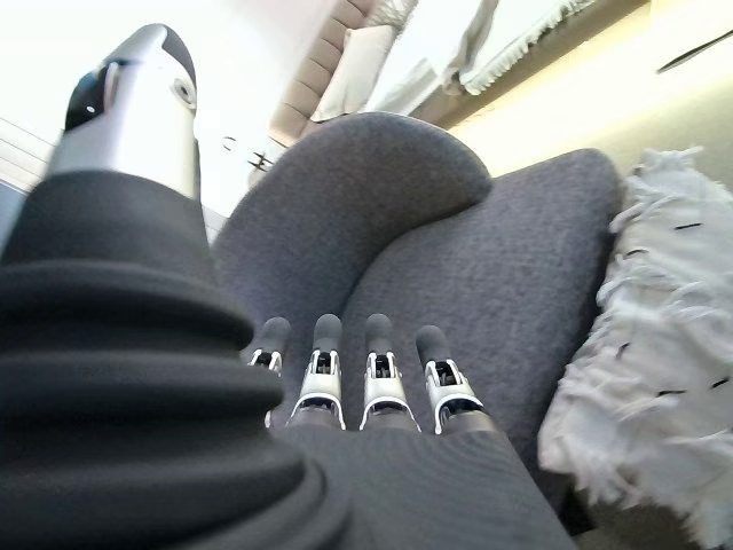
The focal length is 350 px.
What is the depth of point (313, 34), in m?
2.421
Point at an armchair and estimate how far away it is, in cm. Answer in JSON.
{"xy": [458, 264], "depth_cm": 62.3}
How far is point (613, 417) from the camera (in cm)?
37.0
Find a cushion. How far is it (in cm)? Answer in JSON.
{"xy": [654, 367], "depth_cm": 37.2}
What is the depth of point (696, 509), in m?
0.352
